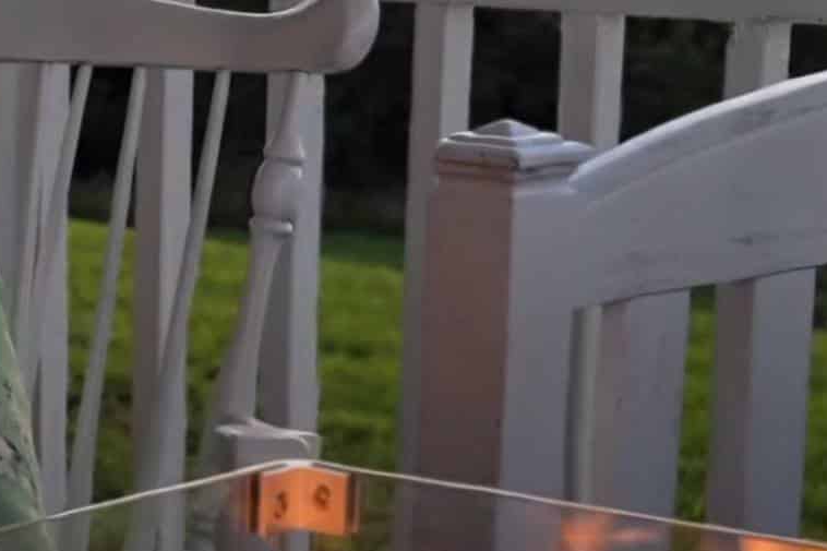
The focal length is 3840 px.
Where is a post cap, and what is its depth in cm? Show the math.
Pixel: (511, 151)
Edges: (435, 151), (596, 153)
Size in pixels = √((596 − 435)² + (153 − 151)²) = 161 px
Real size ≈ 10.1 cm
Distance = focal length × real size ÷ size in pixels = 3840 × 10.1 ÷ 161 = 240.9 cm
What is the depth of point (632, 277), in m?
2.525
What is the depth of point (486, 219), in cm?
243.5
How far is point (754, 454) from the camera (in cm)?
275.9
